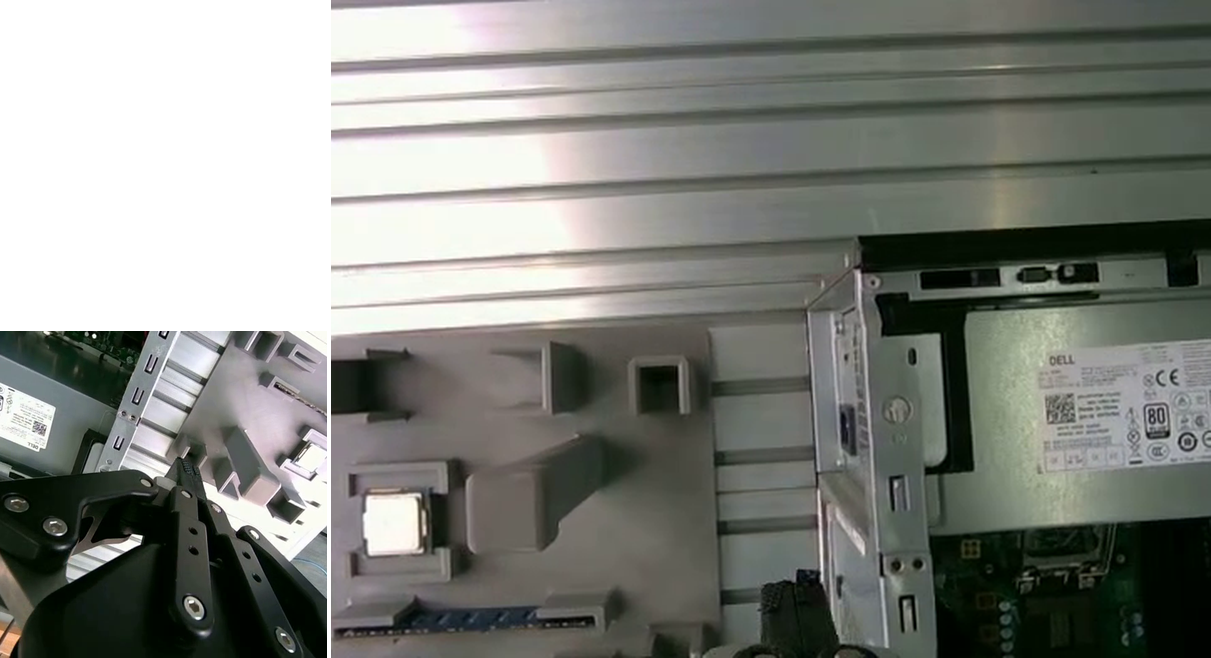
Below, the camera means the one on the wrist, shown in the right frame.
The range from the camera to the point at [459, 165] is 381 mm.
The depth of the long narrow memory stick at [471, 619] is 345 mm.
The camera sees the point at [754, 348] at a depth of 383 mm.
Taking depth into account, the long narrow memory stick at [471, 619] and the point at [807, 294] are 256 mm apart.
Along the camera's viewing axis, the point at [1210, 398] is 231 mm out.
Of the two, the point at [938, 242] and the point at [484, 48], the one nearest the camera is the point at [938, 242].
